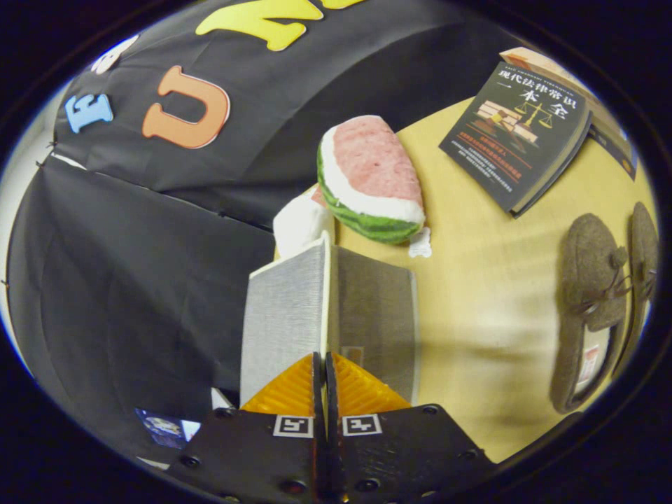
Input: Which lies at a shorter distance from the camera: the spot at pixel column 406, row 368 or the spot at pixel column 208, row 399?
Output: The spot at pixel column 406, row 368 is closer to the camera.
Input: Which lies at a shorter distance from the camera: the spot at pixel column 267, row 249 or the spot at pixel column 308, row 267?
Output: The spot at pixel column 308, row 267 is closer to the camera.
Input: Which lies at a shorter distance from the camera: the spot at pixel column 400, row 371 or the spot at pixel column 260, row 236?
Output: The spot at pixel column 400, row 371 is closer to the camera.
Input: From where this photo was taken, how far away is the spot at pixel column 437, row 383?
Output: Roughly 0.230 m.
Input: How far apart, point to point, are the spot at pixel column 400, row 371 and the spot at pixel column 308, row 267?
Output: My estimate is 0.179 m.
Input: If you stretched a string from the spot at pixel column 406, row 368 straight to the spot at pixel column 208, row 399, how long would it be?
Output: Approximately 1.108 m.
